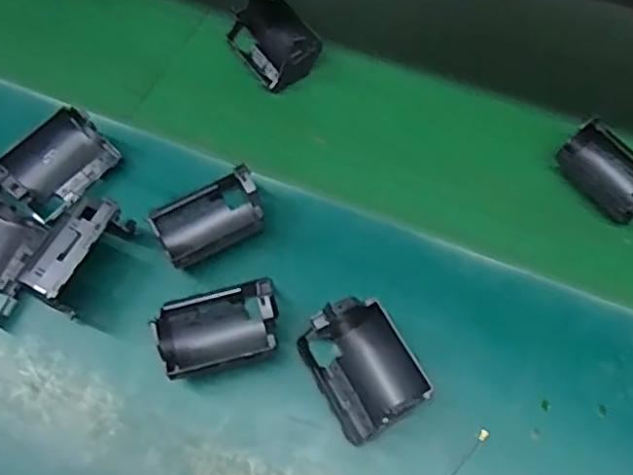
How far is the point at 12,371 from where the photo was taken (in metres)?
0.385

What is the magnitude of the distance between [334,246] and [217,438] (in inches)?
5.24

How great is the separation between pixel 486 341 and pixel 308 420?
113 millimetres

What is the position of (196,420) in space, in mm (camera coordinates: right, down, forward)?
(-69, 105, 359)

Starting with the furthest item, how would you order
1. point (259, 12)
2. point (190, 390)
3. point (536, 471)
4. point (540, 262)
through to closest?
point (259, 12)
point (540, 262)
point (190, 390)
point (536, 471)

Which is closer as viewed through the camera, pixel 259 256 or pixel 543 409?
pixel 543 409

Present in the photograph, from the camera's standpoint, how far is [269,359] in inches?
14.45

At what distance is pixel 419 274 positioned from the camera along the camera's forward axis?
38.0cm

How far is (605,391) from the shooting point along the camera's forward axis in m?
0.344

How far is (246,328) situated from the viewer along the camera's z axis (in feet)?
1.263

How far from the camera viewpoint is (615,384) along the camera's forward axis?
1.133 ft

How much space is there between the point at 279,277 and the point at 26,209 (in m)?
0.174

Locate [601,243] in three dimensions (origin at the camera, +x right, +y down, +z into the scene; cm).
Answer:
(19.5, 0.4, 42.1)

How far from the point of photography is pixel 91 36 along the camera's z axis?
110.0 cm

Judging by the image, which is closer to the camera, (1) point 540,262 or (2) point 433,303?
(2) point 433,303

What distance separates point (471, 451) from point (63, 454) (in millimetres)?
232

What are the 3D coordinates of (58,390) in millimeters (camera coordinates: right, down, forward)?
(-154, 92, 376)

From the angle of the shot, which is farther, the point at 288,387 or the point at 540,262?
the point at 540,262

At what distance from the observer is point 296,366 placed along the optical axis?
367 millimetres

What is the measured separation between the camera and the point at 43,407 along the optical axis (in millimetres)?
373

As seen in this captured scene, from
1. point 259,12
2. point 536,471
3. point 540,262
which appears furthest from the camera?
point 259,12

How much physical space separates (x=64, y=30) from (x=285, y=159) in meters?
0.775

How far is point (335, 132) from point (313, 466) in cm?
24.3
